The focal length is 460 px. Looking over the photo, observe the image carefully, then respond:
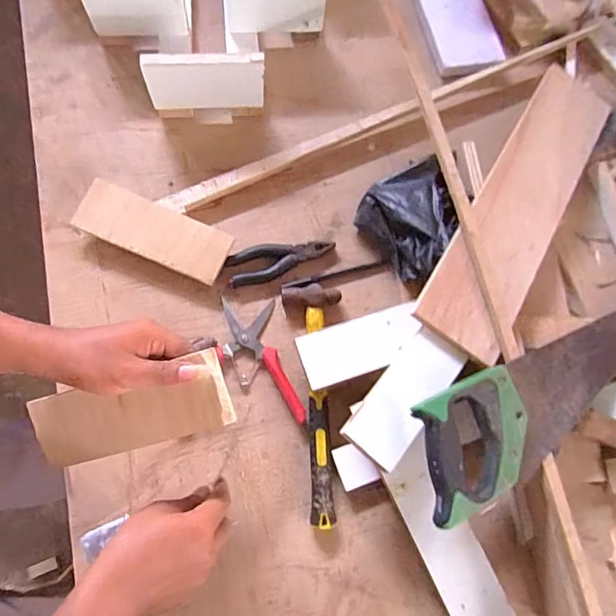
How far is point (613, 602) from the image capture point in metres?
0.51

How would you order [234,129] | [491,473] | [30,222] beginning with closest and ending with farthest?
[491,473]
[234,129]
[30,222]

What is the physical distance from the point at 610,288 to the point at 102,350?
2.117 ft

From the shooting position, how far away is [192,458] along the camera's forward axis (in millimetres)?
537

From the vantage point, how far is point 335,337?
53.9cm

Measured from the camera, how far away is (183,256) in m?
0.59

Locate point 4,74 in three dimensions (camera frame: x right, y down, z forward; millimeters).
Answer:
(-1018, -783, 1528)

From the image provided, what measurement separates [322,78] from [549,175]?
1.188ft

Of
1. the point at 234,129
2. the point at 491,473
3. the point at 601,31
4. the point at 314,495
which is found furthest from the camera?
the point at 601,31

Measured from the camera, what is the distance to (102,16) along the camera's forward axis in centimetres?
64.3

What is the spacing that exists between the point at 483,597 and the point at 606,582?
0.15m

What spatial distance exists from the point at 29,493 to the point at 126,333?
1.887ft

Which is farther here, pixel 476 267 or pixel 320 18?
pixel 320 18

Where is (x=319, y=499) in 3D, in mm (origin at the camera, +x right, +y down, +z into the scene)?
(12, 217, 518)

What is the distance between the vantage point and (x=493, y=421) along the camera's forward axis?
1.556ft

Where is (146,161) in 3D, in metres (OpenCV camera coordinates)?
(-0.225, -0.205, 0.640)

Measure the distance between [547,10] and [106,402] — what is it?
0.84m

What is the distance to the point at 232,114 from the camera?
673 millimetres

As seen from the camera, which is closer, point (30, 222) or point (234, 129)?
point (234, 129)

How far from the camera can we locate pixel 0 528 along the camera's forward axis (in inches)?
43.93

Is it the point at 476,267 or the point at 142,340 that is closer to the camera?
the point at 142,340

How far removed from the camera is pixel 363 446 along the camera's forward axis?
0.47 metres

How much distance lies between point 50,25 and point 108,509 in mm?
693
